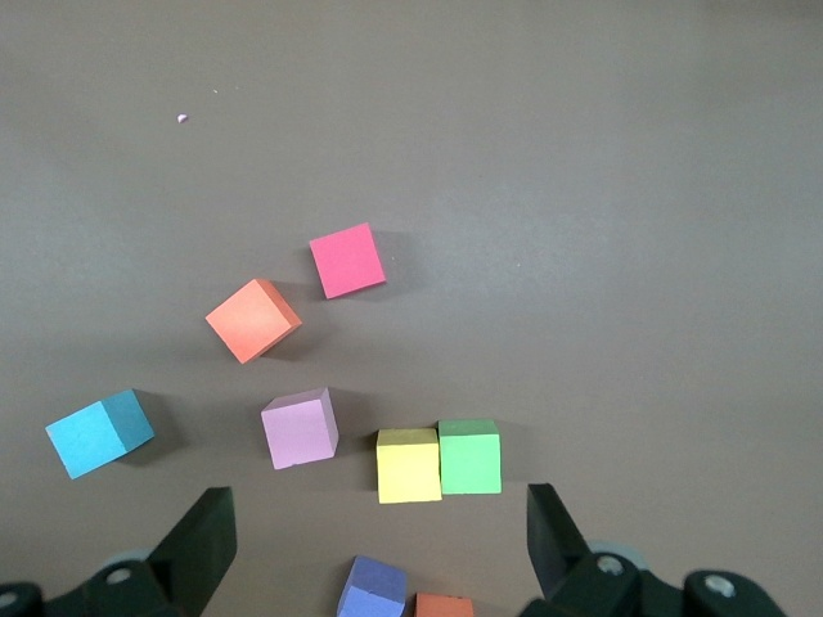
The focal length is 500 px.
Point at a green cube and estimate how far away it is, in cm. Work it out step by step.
Pixel: (470, 442)
Opposite edges: (469, 419), (471, 492)
Span in pixels = √((471 - 469)² + (492 - 419)²) = 73 px
Real span ≈ 7.5 cm
Depth = focal length · real span / span in pixels = 500 · 7.5 / 73 = 51.4 cm
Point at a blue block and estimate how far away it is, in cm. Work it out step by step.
Pixel: (104, 431)
Opposite edges: (87, 406), (114, 459)
Span in pixels = √((114 - 87)² + (459 - 406)²) = 59 px
Real span ≈ 5.8 cm
Depth = focal length · real span / span in pixels = 500 · 5.8 / 59 = 49.2 cm
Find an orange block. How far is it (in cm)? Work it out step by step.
Pixel: (255, 318)
Opposite edges: (234, 295), (273, 345)
Span in pixels = √((273 - 234)² + (345 - 295)²) = 63 px
Real span ≈ 6.0 cm
Depth = focal length · real span / span in pixels = 500 · 6.0 / 63 = 47.6 cm
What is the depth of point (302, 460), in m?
0.487
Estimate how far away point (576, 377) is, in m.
0.548
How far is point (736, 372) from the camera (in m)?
0.550
